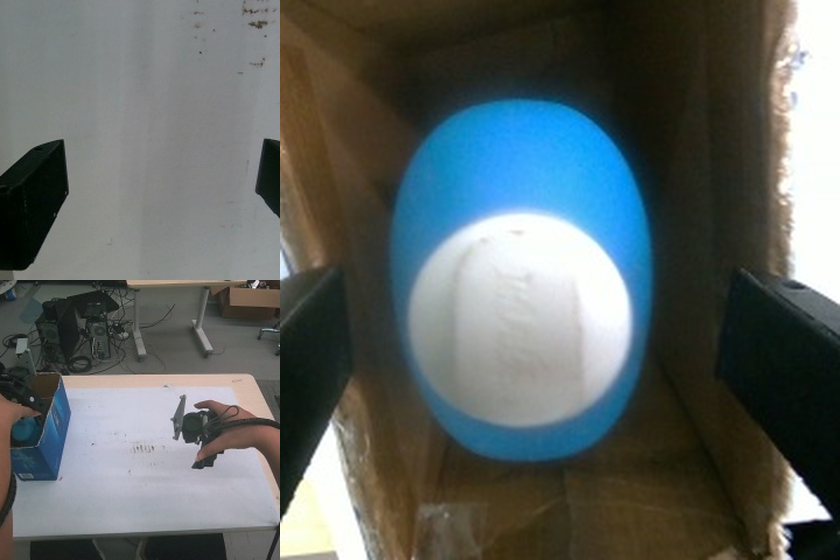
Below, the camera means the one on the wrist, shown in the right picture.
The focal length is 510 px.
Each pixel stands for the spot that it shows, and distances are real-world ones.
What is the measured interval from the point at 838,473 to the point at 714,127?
7.8cm

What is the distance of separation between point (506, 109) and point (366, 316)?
63 millimetres

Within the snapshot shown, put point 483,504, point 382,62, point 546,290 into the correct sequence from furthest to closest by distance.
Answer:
point 382,62
point 483,504
point 546,290

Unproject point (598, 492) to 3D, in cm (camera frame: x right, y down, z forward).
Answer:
(1.1, 6.2, 15.1)

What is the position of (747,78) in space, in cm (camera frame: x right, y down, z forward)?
(3.5, -3.9, 10.4)

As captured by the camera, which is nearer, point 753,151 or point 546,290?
point 546,290

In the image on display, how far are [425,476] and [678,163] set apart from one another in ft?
0.391

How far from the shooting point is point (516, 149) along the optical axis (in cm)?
9.3

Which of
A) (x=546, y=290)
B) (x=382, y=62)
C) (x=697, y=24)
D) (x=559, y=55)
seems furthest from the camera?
(x=559, y=55)

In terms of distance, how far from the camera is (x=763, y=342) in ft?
0.298

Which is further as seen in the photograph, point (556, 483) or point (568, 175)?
point (556, 483)

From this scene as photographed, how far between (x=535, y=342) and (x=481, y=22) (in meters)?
0.175

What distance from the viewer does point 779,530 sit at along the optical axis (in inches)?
4.72

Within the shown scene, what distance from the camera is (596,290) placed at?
2.94 inches

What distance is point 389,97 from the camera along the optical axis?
0.181m

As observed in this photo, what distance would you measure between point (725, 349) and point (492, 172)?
55 millimetres

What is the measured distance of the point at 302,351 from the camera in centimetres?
7.5

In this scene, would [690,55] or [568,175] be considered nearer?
[568,175]

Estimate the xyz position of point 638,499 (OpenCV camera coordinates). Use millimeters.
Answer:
(22, 62, 148)

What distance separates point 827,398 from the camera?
3.10 inches

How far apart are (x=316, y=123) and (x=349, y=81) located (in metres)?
0.033

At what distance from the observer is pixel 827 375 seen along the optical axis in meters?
0.078

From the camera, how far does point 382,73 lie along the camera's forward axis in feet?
0.580
